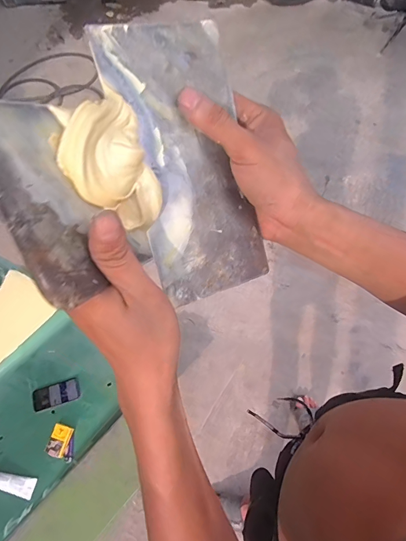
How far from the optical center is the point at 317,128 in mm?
1966

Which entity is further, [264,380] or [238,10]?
[238,10]

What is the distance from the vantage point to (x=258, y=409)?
1328 mm

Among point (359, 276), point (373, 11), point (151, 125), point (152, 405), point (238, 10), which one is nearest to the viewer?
point (152, 405)

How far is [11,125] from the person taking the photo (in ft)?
0.567

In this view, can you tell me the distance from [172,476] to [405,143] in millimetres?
2106

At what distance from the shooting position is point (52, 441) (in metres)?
1.045

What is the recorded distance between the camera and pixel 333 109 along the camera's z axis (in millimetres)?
1998

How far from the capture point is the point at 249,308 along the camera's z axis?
4.917ft

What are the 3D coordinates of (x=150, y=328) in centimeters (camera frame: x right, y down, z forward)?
(-3.3, 3.6, 21.6)

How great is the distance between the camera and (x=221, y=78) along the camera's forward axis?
10.97 inches

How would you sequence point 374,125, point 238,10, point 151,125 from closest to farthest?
1. point 151,125
2. point 374,125
3. point 238,10

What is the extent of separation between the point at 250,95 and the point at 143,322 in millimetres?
2373

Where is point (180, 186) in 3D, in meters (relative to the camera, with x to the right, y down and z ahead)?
(-0.017, -0.063, 0.268)

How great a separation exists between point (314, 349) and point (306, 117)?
1287 mm

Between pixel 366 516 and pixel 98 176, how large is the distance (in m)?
0.320

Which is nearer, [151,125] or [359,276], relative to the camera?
[151,125]

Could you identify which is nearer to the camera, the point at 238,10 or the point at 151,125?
the point at 151,125

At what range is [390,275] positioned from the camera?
0.323 metres

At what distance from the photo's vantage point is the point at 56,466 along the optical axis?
3.405ft

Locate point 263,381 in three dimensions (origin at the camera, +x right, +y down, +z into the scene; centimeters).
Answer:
(23.7, 43.9, 138.0)

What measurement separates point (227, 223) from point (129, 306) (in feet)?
0.385
